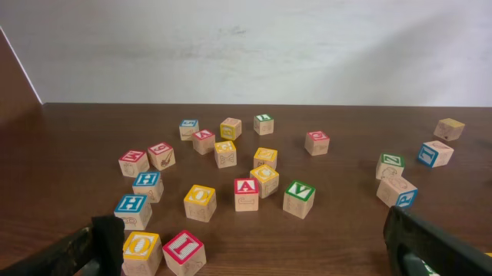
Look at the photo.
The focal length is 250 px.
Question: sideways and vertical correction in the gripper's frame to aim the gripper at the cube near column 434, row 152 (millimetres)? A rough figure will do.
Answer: You'd move 297mm right and 120mm down.

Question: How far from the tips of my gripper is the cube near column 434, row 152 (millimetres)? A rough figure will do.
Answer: About 419mm straight-line.

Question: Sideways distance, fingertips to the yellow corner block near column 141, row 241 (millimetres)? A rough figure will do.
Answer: Just about 105mm left.

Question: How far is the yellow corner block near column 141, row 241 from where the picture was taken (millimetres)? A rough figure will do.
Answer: The depth is 248mm.

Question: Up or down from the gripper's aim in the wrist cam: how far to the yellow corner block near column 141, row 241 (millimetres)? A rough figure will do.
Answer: Moving 130mm down aligns it.

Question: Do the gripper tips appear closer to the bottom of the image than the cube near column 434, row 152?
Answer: Yes.

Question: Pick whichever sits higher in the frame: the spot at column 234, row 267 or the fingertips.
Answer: The fingertips are higher in the frame.

